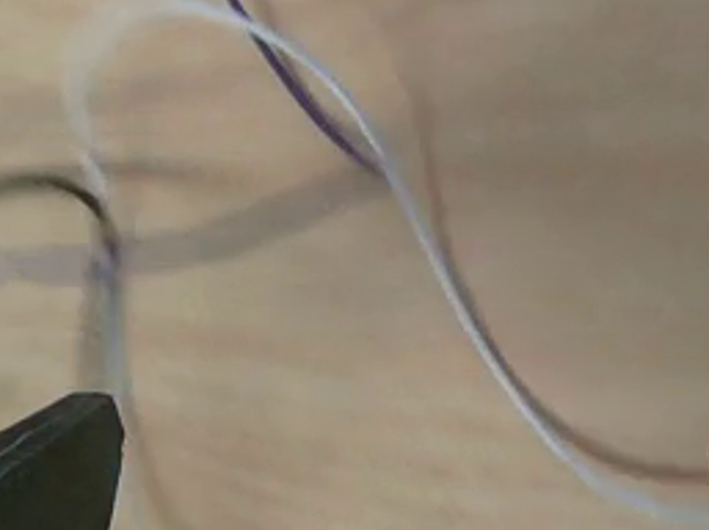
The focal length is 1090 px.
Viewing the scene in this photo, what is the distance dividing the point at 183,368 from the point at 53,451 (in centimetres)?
9.3

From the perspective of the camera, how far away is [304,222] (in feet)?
0.68

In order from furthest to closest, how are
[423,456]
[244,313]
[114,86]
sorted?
1. [114,86]
2. [244,313]
3. [423,456]

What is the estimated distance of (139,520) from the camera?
0.730 ft

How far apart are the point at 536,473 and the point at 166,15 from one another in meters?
0.12

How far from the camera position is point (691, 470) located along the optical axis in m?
0.17

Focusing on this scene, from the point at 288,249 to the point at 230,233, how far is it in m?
0.01

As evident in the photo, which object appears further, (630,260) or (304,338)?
(304,338)

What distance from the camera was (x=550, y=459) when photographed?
179mm

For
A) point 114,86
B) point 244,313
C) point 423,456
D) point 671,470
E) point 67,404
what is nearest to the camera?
point 67,404

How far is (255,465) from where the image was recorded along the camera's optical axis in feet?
0.69

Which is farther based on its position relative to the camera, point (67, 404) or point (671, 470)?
point (671, 470)

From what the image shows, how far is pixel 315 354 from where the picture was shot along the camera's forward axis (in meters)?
0.20

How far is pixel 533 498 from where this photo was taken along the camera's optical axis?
0.18 m

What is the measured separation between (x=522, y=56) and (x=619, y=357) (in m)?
0.05

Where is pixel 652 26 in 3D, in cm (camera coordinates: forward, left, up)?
(17.5, -4.9, 3.9)

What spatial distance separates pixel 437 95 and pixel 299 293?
0.04m

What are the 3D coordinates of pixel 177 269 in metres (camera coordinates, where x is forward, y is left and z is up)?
(0.222, 0.035, -0.001)

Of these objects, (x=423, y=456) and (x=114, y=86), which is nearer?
(x=423, y=456)

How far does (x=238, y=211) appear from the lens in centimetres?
21.5

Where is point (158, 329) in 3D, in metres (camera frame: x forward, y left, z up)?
(0.223, 0.039, -0.013)

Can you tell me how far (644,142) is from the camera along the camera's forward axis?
17.5 cm

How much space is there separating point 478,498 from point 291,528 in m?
0.04
